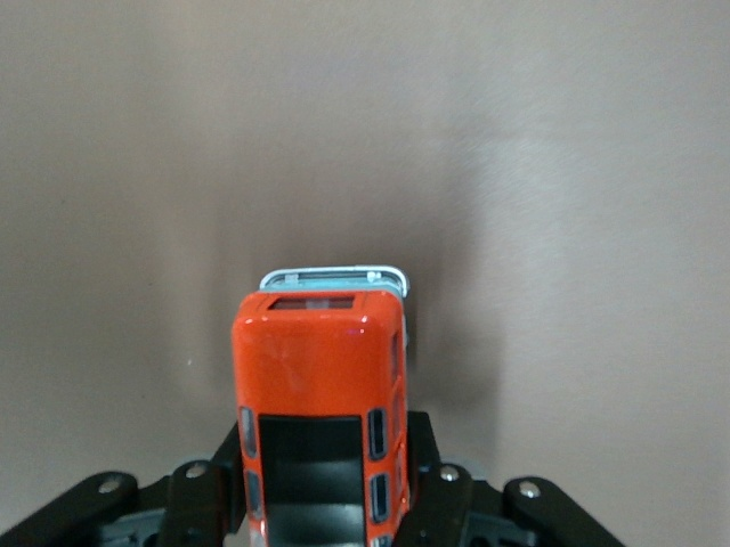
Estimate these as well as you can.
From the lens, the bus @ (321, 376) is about 11.4 cm away.
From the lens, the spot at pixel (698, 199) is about 15.0 cm away.
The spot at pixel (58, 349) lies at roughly 19.0 cm from the camera.
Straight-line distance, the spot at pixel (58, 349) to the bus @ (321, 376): 14.5 cm.
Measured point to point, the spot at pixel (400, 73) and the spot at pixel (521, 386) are 12.4 cm apart.
